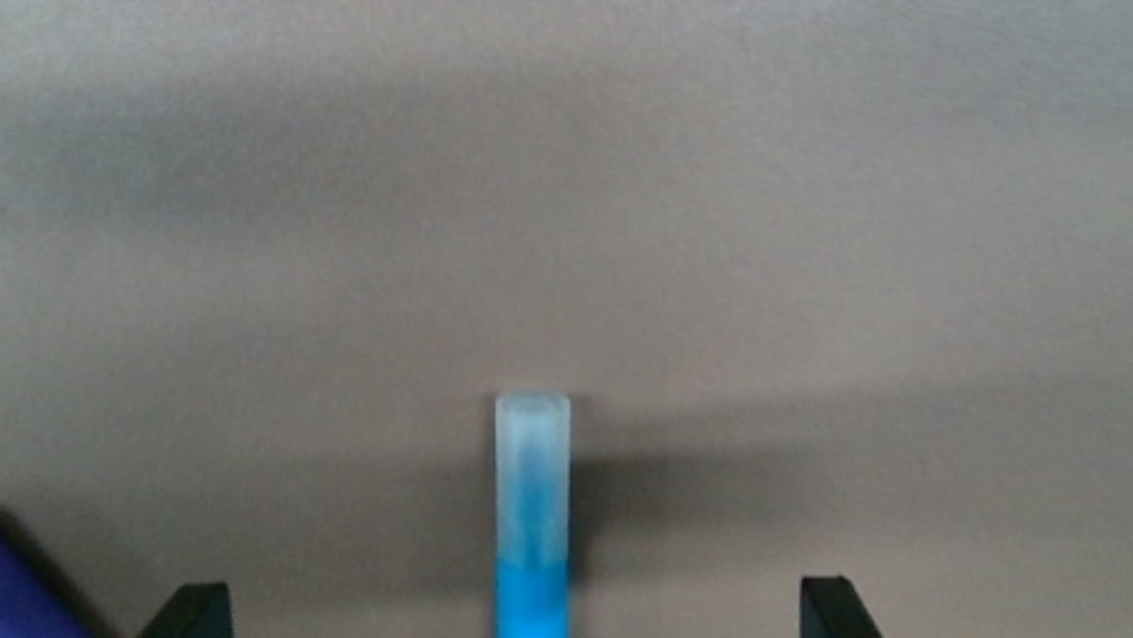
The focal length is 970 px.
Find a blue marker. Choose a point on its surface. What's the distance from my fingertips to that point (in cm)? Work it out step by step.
Where the fingertips would meet: pixel (517, 596), depth ~ 16.4 cm
Blue marker: pixel (534, 422), depth ~ 19.2 cm
Ahead = object depth - fingertip depth = 19.2 - 16.4 = 2.8 cm
Right of the fingertips ~ 0.1 cm
Down from the fingertips ~ -2.5 cm
Total distance = sqrt(ahead**2 + right**2 + down**2) = sqrt(2.8**2 + 0.1**2 + (-2.5)**2) = 3.8 cm
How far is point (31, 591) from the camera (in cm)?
20.6
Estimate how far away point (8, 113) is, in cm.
18.8
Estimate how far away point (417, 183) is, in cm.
18.9
